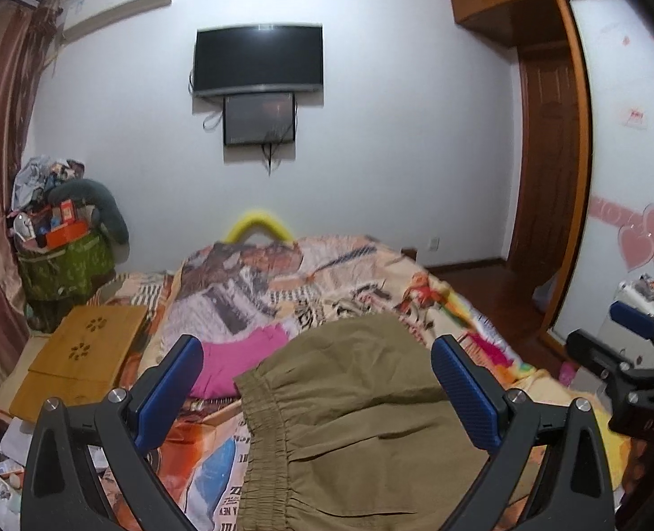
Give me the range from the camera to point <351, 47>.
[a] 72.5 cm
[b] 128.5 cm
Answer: b
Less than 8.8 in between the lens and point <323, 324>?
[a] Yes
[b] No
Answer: b
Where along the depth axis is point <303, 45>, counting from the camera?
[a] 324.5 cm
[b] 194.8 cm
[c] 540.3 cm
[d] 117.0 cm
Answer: d
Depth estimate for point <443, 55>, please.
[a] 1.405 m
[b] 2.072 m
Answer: a
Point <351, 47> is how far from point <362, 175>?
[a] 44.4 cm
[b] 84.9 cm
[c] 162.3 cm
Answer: b
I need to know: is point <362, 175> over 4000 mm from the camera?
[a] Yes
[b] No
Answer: b
